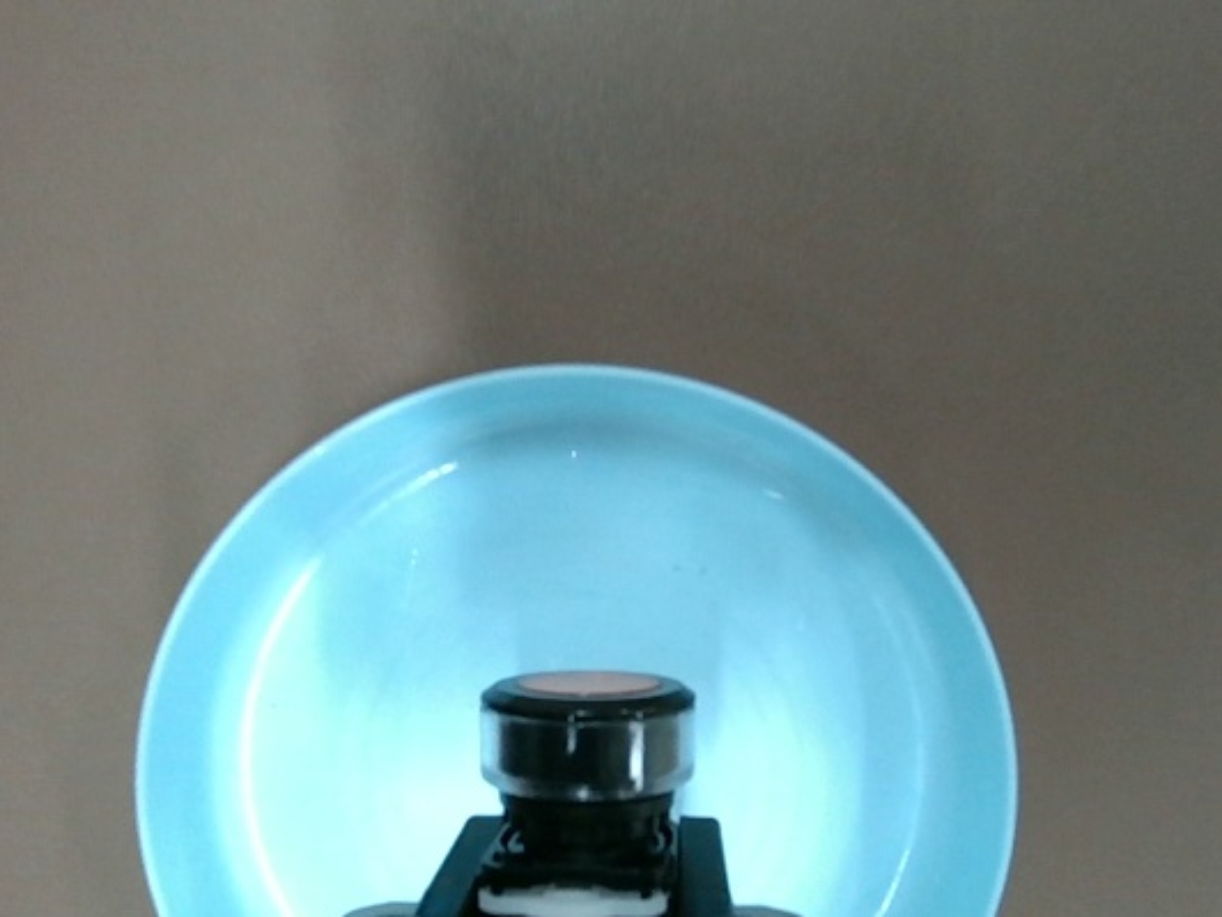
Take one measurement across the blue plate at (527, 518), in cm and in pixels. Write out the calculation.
Actual size ~ 17.4 cm
Opposite edges: (157, 664), (995, 664)
Apparent size = 995 - 157 = 838 px
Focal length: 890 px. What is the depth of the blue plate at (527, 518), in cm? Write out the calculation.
Distance from the camera = focal length * actual size / apparent size = 890 * 17.4 / 838 = 18.5 cm
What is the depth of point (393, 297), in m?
0.189
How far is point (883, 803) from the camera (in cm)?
20.1
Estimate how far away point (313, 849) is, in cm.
19.7
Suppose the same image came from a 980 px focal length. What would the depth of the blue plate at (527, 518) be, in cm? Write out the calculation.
Distance from the camera = focal length * actual size / apparent size = 980 * 17.4 / 838 = 20.3 cm
